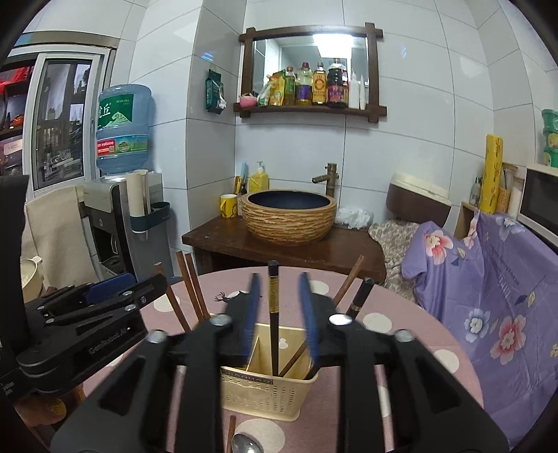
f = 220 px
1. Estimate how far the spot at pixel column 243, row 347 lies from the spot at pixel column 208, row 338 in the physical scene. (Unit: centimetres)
about 1.4 centimetres
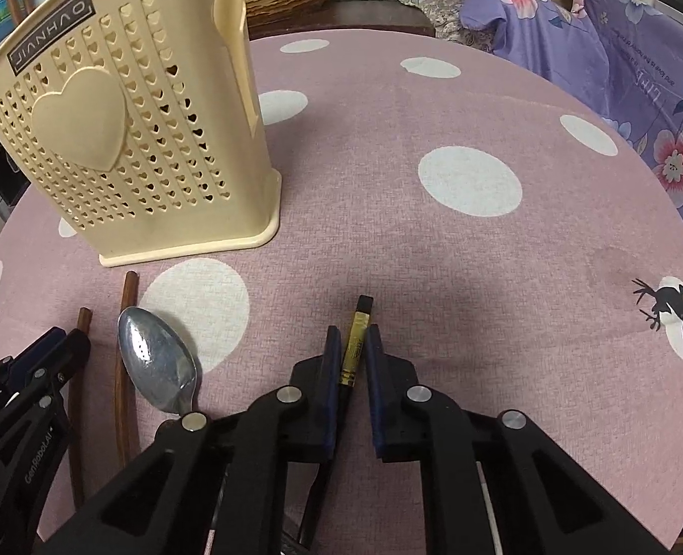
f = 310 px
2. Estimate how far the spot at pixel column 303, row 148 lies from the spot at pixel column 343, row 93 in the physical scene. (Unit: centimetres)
about 9.3 centimetres
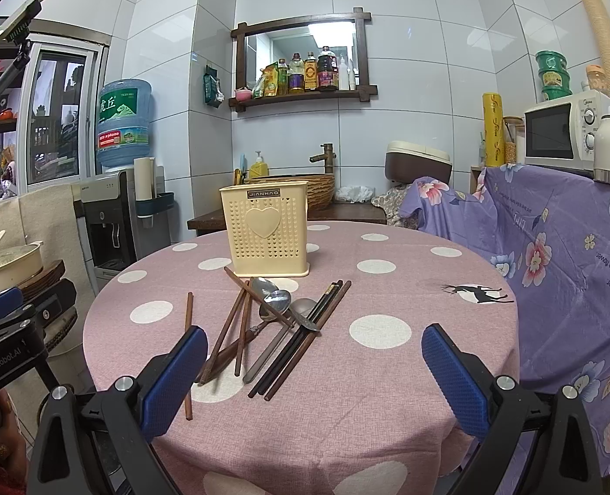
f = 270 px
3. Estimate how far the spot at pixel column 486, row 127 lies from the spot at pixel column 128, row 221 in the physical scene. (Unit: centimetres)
about 158.6 centimetres
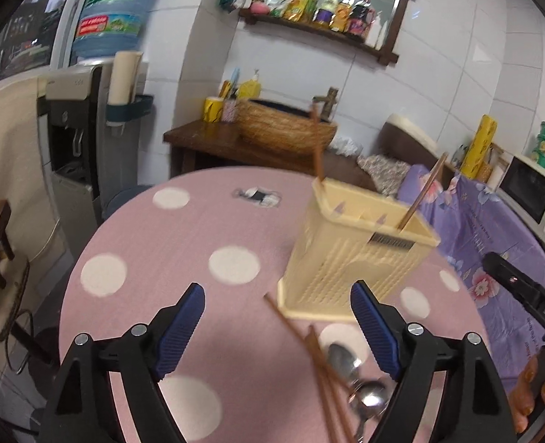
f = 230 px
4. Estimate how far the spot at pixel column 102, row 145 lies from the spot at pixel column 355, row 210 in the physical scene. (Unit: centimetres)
about 77.3 centimetres
